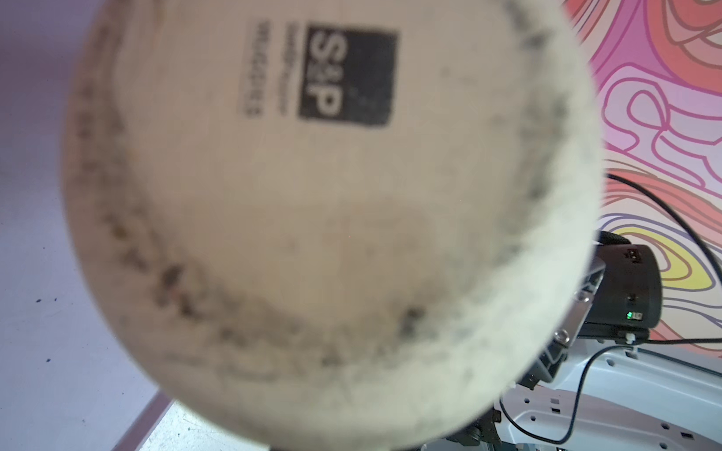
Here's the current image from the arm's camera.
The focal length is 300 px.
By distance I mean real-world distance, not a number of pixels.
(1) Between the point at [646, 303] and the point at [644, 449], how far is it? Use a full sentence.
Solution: The point at [644, 449] and the point at [646, 303] sit about 20.6 cm from each other.
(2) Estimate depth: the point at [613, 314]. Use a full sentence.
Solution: The point at [613, 314] lies at roughly 22.6 cm from the camera.
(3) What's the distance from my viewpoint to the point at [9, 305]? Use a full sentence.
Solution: Measured from the camera, the point at [9, 305] is 15.5 cm away.
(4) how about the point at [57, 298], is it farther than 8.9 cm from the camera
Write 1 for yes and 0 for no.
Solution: 1
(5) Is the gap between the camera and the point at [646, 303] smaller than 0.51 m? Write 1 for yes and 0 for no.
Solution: 1
